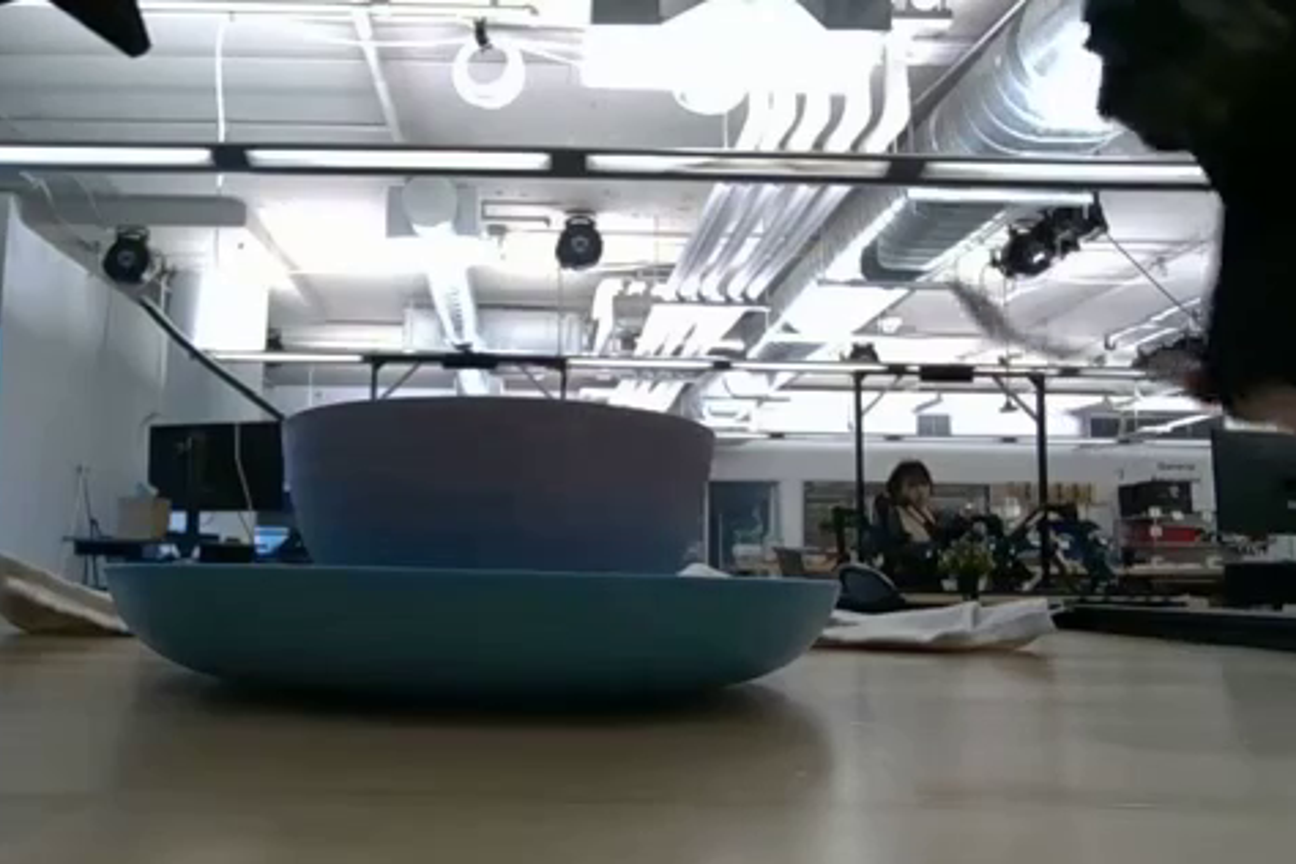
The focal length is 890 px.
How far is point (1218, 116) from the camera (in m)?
0.295
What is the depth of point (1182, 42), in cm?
27.4
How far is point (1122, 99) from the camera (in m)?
0.297
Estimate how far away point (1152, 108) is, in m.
0.298
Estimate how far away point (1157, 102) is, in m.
0.295
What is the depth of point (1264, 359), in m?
0.247
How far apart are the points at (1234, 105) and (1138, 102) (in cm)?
2.7
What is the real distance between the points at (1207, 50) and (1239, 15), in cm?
6.9
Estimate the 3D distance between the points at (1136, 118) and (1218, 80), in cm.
2.9
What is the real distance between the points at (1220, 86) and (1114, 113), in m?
0.029
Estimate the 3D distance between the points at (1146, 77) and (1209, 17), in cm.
9.2
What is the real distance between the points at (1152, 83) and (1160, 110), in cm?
1.7
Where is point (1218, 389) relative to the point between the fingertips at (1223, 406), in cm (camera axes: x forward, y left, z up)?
-0.3, 0.4, 0.4
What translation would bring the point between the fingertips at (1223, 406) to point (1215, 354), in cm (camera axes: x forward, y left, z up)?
-0.3, 0.5, 1.5
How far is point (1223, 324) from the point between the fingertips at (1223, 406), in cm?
2.4
